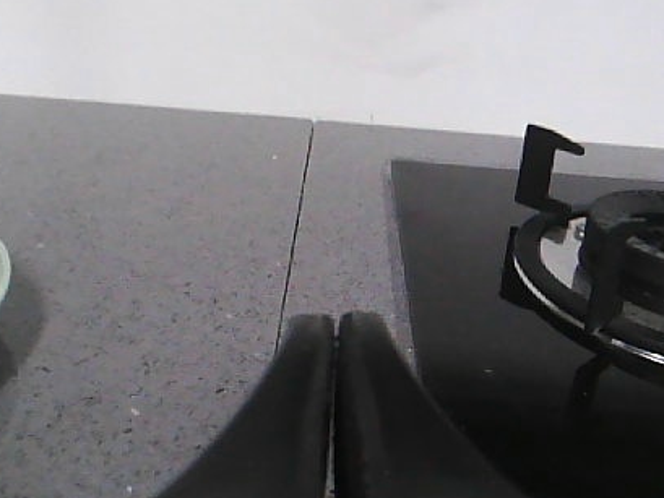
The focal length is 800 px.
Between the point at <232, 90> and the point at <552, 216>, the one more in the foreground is the point at <552, 216>.
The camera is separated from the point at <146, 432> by 302 mm.
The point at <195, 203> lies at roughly 494 mm from the camera.
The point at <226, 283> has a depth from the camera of 407 mm.
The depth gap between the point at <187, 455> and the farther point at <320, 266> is 139 mm.
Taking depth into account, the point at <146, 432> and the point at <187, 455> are 20 mm apart.
